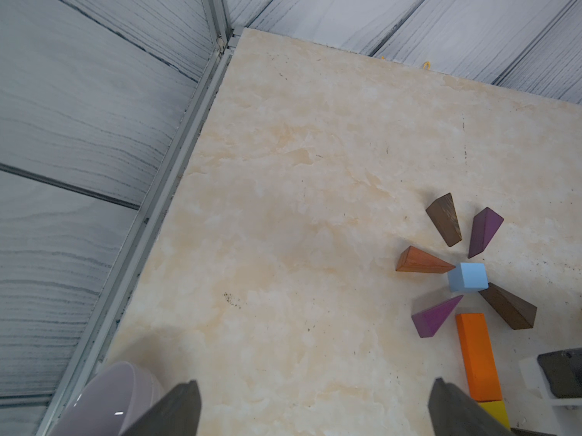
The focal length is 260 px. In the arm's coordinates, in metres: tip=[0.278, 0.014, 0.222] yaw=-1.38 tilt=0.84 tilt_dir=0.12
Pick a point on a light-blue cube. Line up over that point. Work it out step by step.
Light-blue cube: at (466, 278)
Going straight down, the gripper lands at: (293, 365)
Offset right in the image ≈ 0.204 m
Offset up in the image ≈ 0.089 m
Image right, in the arm's axes = (cos(yaw), sin(yaw)) = (cos(-1.38), sin(-1.38)) = (0.190, -0.982)
Image up, in the arm's axes = (-sin(yaw), cos(yaw)) = (0.982, 0.190)
Move = offset right × image right + offset up × image up = 0.204 × (0.190, -0.982) + 0.089 × (0.982, 0.190) = (0.126, -0.183) m
Goal = tip + move = (0.278, 0.014) + (0.126, -0.183) = (0.404, -0.169) m
Distance to move = √(0.126² + (-0.183)²) = 0.222 m
Lined up before the move (within 0.02 m)? 0.222 ≥ 0.02, so no
